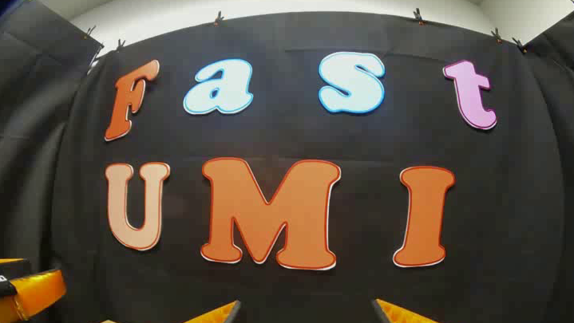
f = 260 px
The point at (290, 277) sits 58 centimeters from the camera.
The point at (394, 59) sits 75 centimeters from the camera.
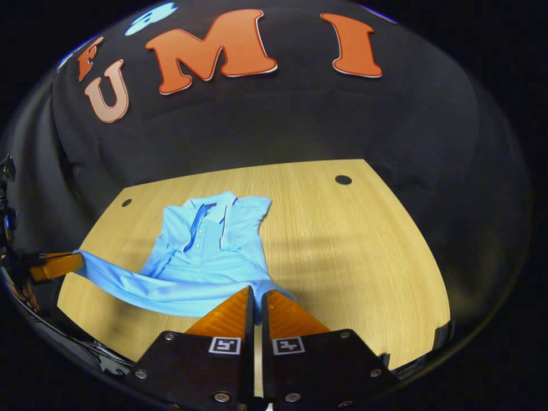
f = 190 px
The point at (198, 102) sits 42 centimeters from the camera.
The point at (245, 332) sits 7 centimeters from the camera.
